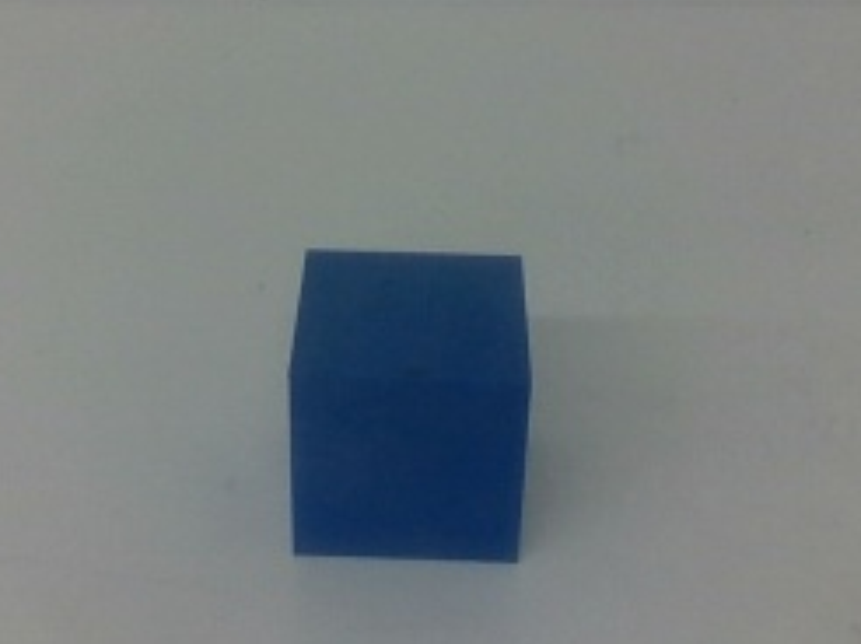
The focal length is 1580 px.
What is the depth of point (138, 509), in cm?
37.0
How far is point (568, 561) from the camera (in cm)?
35.4
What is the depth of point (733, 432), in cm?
39.3
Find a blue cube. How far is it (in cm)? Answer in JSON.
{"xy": [407, 372], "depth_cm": 32.4}
